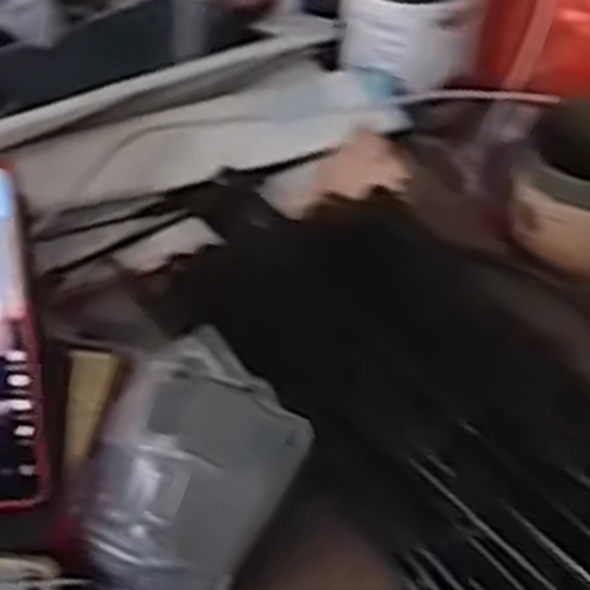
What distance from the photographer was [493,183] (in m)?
0.83

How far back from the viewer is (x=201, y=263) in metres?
0.69

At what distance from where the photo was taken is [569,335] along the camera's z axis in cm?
67.1

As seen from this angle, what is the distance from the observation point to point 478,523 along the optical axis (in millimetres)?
575

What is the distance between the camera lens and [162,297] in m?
0.69

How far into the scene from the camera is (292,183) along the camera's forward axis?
75.4 centimetres

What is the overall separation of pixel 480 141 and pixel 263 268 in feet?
0.78

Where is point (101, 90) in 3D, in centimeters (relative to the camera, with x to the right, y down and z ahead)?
(-12.5, -13.3, 73.8)

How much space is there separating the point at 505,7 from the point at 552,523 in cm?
40.5

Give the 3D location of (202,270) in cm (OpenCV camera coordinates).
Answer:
(-5.5, -1.5, 68.5)

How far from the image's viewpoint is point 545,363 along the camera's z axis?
0.63 m

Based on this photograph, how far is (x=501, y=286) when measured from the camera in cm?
66.9

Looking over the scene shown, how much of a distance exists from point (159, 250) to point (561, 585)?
31.2 centimetres

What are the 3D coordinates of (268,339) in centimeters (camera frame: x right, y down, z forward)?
(-1.5, 2.4, 64.9)

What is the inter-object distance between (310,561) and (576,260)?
26.4 cm

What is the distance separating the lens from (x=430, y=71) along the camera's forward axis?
81.7 cm

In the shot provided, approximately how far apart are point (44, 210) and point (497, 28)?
369 mm
